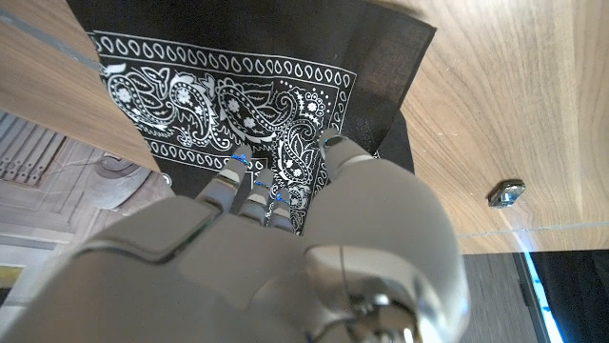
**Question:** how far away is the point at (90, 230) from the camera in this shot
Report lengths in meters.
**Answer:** About 0.42 m.

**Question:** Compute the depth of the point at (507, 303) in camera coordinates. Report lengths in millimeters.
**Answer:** About 1492 mm.

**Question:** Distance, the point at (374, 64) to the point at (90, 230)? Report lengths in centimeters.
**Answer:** About 57 cm.

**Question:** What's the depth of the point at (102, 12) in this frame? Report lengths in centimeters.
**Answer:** About 16 cm.

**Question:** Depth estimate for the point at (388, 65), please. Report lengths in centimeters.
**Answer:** About 20 cm.

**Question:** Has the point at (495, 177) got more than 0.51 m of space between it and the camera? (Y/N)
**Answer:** N.

